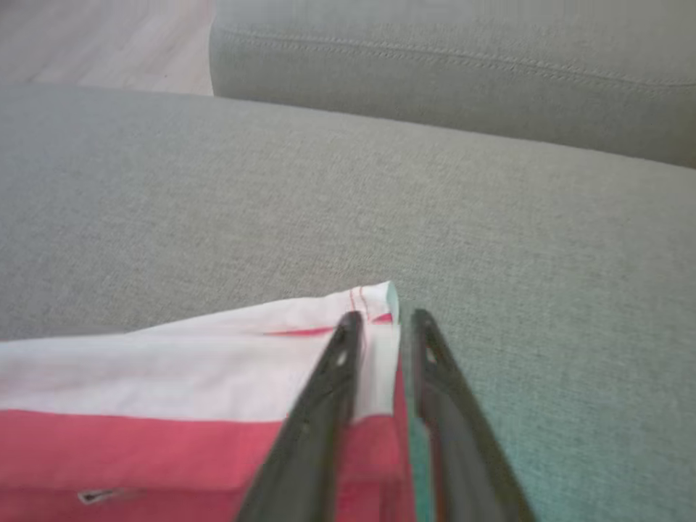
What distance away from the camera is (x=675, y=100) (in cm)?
30.5

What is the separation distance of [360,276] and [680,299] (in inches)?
6.44

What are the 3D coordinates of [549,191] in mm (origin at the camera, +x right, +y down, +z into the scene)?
(126, -43, 214)

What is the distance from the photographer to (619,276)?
0.18 meters

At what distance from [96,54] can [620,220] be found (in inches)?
63.13

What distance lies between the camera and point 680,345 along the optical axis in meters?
0.15

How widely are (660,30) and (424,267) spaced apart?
1.276ft

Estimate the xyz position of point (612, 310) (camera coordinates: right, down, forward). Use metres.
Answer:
(0.132, 0.025, 0.168)

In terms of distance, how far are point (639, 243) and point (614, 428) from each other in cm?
10.4

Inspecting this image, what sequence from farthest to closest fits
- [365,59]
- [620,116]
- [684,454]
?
1. [365,59]
2. [620,116]
3. [684,454]

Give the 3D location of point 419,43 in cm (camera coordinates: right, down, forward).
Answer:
(7.5, -22.6, 36.8)

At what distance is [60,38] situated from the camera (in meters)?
1.36

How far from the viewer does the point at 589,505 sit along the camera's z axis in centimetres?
13.0

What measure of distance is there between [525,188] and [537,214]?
0.02 m

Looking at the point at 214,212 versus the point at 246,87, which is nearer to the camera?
the point at 214,212

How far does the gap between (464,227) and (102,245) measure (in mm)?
222

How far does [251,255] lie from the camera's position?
216mm

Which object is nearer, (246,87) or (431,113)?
(431,113)

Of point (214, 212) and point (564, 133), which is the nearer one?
point (214, 212)

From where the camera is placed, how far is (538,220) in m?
0.20

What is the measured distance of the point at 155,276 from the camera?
216mm

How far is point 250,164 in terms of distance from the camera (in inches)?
10.01

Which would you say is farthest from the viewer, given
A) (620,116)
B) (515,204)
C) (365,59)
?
(365,59)
